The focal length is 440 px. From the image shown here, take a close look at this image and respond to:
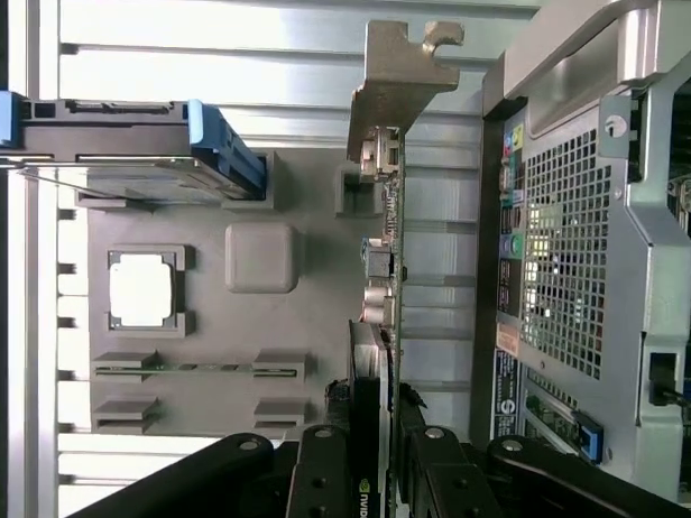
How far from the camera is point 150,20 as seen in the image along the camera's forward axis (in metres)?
0.324

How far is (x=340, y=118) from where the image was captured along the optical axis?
32.5cm

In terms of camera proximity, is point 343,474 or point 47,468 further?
point 47,468

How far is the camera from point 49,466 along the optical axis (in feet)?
1.085

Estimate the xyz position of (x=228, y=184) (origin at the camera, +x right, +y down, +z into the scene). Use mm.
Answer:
(-60, -38, 227)

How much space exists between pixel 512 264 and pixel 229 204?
0.187 metres

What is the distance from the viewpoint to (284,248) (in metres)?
0.180

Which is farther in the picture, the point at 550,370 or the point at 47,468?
the point at 47,468

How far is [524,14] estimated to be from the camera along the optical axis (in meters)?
0.322

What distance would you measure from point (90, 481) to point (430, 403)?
265 mm

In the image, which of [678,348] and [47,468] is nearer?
[678,348]

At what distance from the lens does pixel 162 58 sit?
0.324 m

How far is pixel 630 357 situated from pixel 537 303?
85 millimetres

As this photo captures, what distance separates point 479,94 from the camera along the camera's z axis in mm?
324

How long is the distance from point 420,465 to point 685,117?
0.338 meters

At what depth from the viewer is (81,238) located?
12.84 inches

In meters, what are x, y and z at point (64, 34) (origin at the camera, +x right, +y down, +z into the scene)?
(-0.206, -0.165, 0.325)
